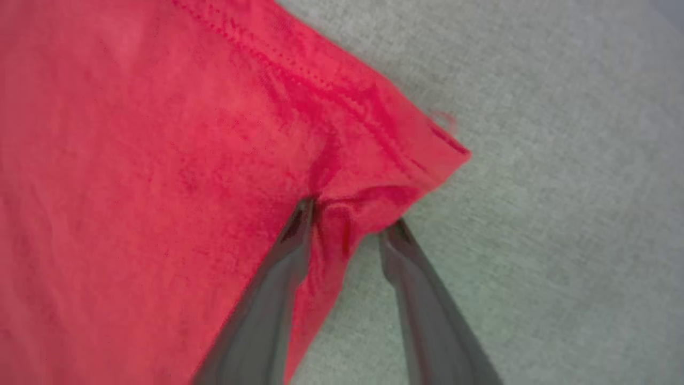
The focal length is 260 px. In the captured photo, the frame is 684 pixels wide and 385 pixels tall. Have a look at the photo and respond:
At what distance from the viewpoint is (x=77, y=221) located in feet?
0.332

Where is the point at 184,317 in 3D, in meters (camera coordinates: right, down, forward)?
(-0.066, 0.054, 0.108)

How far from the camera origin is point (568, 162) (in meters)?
0.088

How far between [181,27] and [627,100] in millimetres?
159

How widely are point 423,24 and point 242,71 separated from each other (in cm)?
6.1

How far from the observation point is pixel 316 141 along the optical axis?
9.3 cm

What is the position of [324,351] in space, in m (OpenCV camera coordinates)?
(-0.006, 0.062, 0.098)

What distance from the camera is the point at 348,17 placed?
76 mm

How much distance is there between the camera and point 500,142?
85mm

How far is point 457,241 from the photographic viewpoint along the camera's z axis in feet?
0.300

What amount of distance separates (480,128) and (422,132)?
0.062 feet

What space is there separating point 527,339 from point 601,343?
39 millimetres

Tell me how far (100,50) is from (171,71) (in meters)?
0.028

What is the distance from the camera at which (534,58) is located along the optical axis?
81 mm

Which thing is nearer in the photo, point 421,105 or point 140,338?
point 421,105

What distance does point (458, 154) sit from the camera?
8.5 cm

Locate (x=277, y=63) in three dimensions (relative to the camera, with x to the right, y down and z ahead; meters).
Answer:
(-0.021, -0.043, 0.088)

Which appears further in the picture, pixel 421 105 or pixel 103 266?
pixel 103 266

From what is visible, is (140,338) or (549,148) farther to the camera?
(140,338)

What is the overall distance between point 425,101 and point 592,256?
0.297 ft

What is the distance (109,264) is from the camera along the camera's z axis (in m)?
0.105
